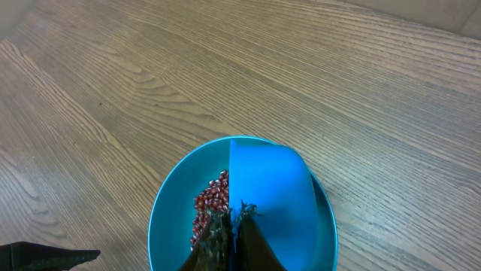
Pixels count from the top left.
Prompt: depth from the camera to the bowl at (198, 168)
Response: around 10.2 in

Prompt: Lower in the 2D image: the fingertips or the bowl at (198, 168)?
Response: the fingertips

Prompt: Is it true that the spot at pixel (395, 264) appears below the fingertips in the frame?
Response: yes

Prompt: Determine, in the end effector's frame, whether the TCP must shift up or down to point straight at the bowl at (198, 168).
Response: down

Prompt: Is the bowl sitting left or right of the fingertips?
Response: left

